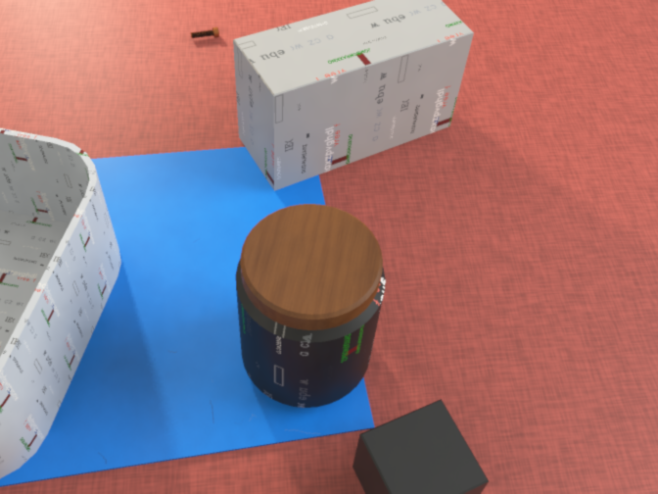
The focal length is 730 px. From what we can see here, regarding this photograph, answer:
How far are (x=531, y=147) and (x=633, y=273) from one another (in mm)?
143

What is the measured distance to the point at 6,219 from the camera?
542mm

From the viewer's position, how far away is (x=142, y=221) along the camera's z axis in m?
0.55

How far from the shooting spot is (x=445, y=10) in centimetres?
56.6

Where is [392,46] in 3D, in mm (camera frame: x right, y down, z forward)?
(46, -147, 535)

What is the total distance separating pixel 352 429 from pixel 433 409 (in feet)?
0.22

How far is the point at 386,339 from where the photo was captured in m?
0.50

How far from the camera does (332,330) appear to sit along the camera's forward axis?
397 mm

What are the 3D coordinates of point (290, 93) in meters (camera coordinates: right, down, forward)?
(-0.026, -0.105, 0.503)

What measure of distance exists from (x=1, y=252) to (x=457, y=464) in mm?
345

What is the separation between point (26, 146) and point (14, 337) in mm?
148

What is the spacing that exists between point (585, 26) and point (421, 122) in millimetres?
254

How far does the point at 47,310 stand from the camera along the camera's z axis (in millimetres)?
419

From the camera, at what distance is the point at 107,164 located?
58.3cm

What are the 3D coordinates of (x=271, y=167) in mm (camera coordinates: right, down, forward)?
(-43, -61, 559)

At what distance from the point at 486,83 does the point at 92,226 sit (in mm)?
386

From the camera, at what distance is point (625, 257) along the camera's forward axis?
1.834 ft

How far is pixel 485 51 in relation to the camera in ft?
2.30
